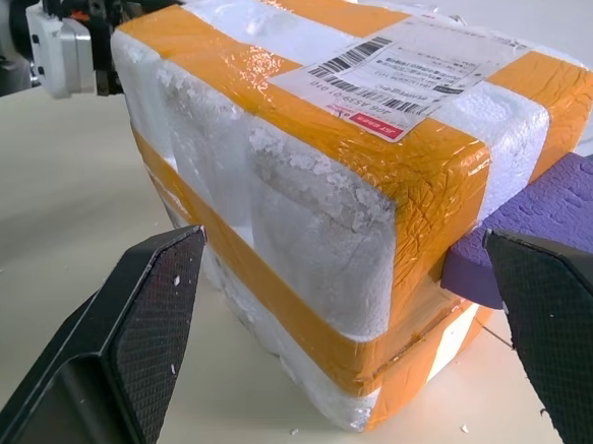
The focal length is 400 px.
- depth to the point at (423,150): 0.101 m
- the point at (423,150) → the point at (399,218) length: 0.020 m
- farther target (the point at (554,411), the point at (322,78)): the point at (322,78)
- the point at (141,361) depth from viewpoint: 0.067 m
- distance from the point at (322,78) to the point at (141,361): 0.105 m
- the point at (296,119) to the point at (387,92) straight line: 0.032 m
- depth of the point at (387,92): 0.125 m
